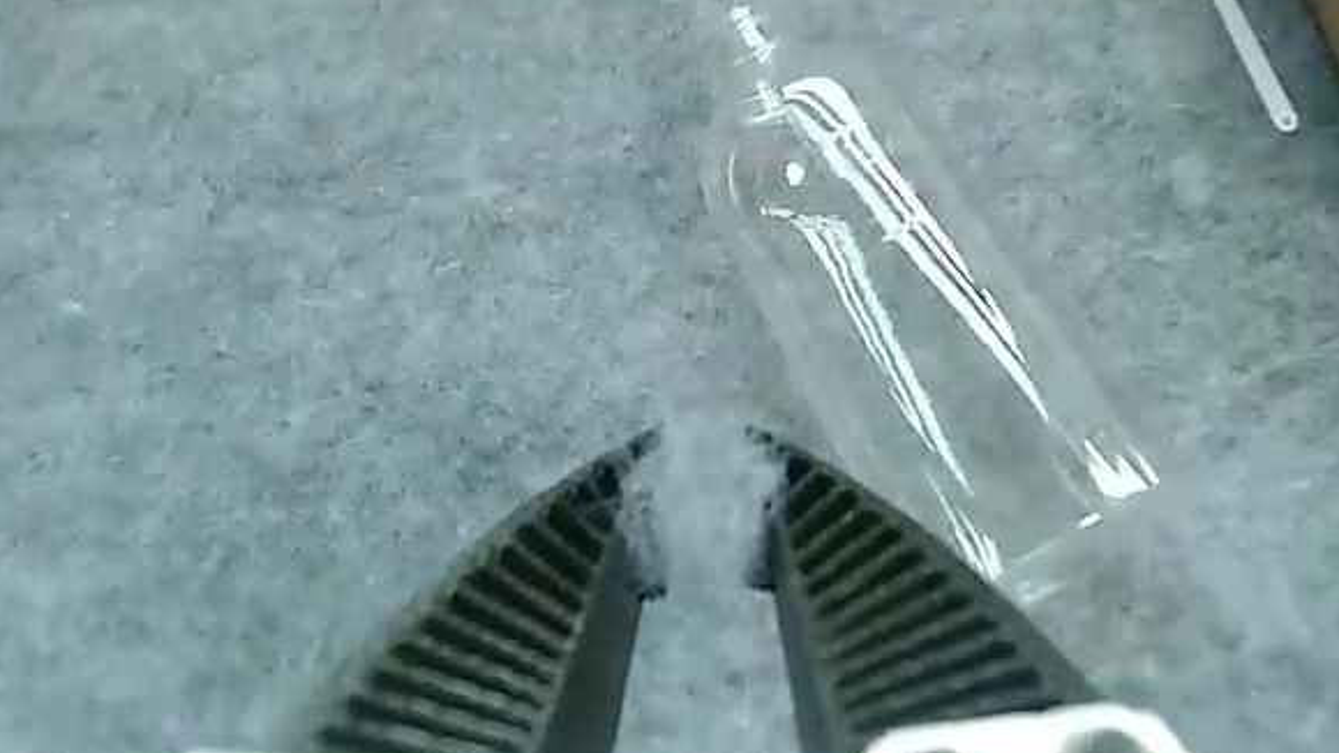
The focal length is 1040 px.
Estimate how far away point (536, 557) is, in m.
0.109
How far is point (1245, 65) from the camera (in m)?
0.206
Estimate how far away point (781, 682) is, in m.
0.169
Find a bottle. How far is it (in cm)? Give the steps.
Position in the image: (949, 386)
Endpoints: (728, 95), (1063, 542)
Size in pixels = √((1063 − 728)² + (542 − 95)²) = 559 px
Physical size ≈ 10.9 cm
Depth = focal length × physical size / size in pixels = 1040 × 10.9 / 559 = 20.3 cm
